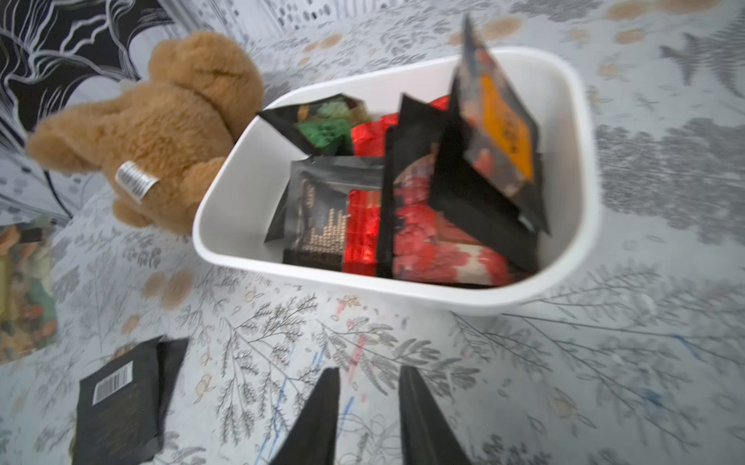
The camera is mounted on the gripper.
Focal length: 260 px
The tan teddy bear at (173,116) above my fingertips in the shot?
Yes.
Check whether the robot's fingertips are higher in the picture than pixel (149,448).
Yes.
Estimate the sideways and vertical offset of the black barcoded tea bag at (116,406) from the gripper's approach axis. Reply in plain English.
The in-plane displacement from the gripper axis to the black barcoded tea bag at (116,406) amounts to 0.198 meters left and 0.116 meters down.
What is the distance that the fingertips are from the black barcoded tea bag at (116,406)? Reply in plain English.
The black barcoded tea bag at (116,406) sits 0.238 meters from the gripper's fingertips.
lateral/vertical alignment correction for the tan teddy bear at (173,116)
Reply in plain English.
The in-plane displacement between the gripper axis and the tan teddy bear at (173,116) amounts to 0.180 meters left and 0.070 meters up.
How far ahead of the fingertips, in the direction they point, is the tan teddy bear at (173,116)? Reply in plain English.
Along the tool axis, the tan teddy bear at (173,116) sits beyond the tool tip by 0.190 meters.
